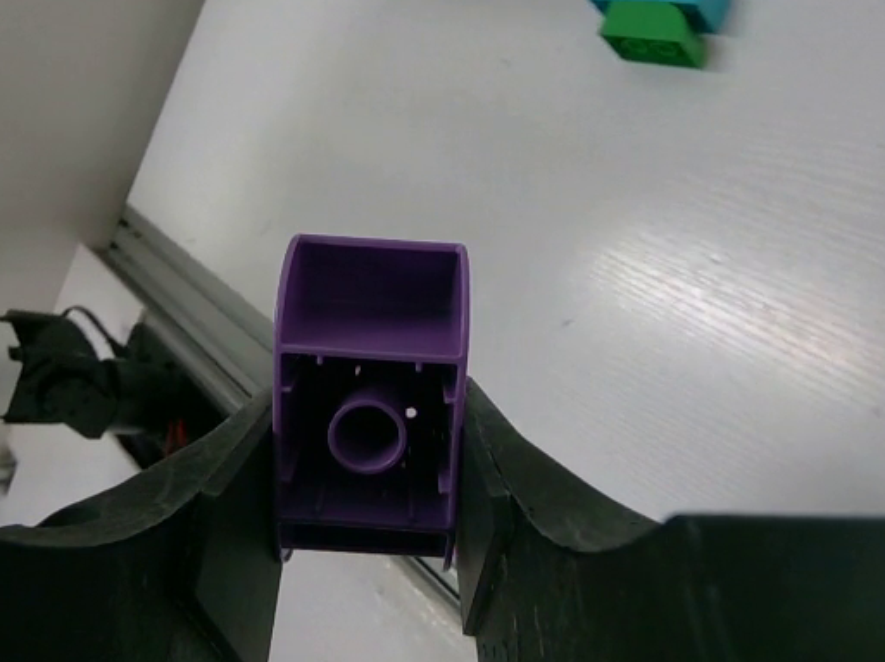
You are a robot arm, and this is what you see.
Q1. If the two objects were slid sideways until they lined up along the camera's line of sight, which would block the other from view, the purple lego located at [370, 309] or the green lego located at [646, 31]? Return JSON.
A1. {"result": "the purple lego"}

Q2. To stop the purple lego located at [370, 309] from being pushed sideways into the green lego located at [646, 31], which side of the purple lego located at [370, 309] should a stopper go on, right or left, as the camera sees it? Return JSON.
A2. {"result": "right"}

Q3. With only leftward moves allowed in the camera's view, which of the green lego located at [646, 31] or the purple lego located at [370, 309] should be moved to close the gap between them? Return JSON.
A3. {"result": "the green lego"}

